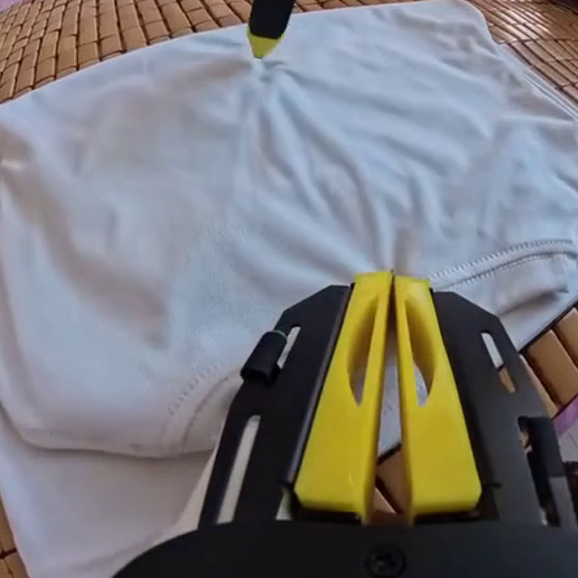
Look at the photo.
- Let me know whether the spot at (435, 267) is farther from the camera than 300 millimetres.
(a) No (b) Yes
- a
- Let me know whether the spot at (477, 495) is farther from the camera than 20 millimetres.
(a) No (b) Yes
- b
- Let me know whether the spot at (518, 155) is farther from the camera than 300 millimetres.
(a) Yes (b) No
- b
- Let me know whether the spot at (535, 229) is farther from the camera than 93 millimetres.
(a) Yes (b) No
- a
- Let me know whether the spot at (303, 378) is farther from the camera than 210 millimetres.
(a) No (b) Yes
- a
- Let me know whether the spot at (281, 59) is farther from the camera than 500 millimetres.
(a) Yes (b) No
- b
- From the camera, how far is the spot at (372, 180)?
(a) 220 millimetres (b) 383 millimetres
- a
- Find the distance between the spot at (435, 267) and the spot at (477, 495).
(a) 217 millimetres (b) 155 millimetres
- b
